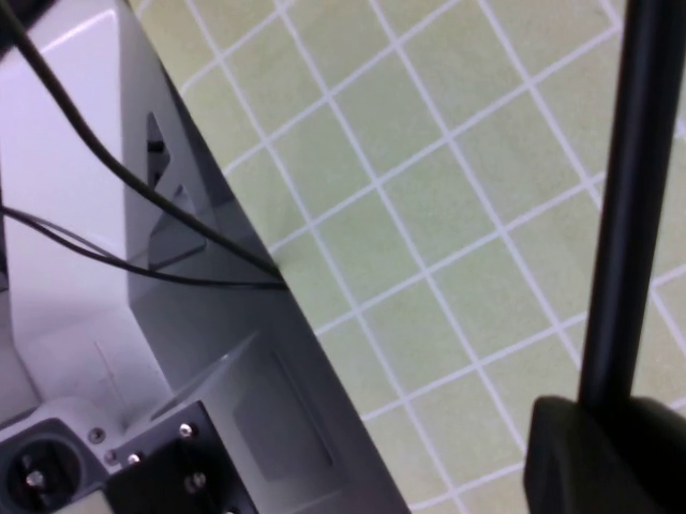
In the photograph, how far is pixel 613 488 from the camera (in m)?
0.084

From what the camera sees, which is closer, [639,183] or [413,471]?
[639,183]

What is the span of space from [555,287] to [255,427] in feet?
0.716

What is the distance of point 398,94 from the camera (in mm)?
297

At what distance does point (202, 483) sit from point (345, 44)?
0.236 meters

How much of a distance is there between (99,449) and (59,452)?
28mm

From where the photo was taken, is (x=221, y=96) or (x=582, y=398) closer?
(x=582, y=398)

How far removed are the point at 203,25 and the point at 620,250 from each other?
26.7cm

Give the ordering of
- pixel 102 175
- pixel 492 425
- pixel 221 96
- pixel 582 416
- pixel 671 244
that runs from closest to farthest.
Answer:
pixel 582 416
pixel 671 244
pixel 492 425
pixel 221 96
pixel 102 175

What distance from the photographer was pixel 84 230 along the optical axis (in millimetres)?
454

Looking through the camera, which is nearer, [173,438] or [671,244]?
[671,244]

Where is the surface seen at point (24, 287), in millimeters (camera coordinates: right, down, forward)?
(-241, 18, 505)

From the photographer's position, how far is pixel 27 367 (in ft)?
1.798

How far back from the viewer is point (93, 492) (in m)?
0.307

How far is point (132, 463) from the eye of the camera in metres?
0.367

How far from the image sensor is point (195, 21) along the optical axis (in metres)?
0.332

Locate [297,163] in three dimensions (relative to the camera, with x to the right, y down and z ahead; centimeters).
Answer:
(-1.8, -5.1, 32.1)

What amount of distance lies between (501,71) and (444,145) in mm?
39

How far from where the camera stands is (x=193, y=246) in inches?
21.76

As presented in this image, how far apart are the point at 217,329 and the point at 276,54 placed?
0.985 ft

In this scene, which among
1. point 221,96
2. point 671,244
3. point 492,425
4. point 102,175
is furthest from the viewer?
point 102,175

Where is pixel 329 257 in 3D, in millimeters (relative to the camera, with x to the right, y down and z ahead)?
(-2, -4, 321)

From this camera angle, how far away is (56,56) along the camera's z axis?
37.8 centimetres
